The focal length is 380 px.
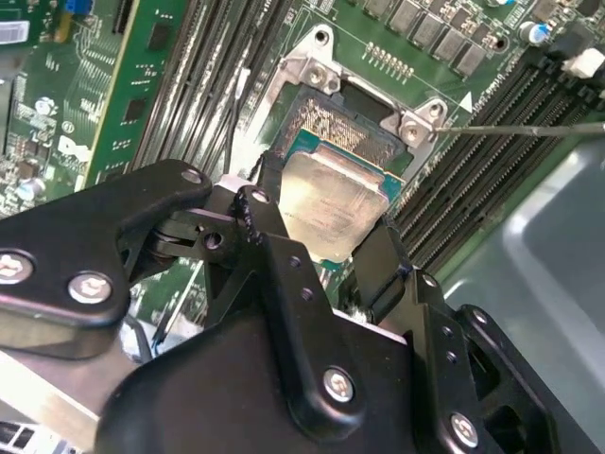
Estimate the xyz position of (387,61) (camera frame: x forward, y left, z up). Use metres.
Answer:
(0.148, -0.034, 0.065)

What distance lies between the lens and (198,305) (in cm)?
21.9

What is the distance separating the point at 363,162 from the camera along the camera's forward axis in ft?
0.452

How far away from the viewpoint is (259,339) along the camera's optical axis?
71mm

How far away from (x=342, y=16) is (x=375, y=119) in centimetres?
4.2

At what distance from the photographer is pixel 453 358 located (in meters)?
0.085

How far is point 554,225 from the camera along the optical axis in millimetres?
160

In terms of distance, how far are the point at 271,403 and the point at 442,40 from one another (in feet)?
0.450

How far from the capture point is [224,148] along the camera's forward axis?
0.554 feet

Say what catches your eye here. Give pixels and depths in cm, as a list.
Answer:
- silver-topped square cpu (332, 201): 14.1 cm

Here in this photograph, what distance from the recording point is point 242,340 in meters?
0.069

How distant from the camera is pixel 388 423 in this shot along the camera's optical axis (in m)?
0.068

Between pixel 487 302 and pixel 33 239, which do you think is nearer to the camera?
pixel 33 239

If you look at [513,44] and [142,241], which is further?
[513,44]

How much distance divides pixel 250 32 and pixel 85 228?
0.354 feet

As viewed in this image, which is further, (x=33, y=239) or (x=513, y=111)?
(x=513, y=111)

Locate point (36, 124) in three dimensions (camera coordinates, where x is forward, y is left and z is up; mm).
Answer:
(169, 121, 46)

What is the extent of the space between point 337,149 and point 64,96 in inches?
4.82
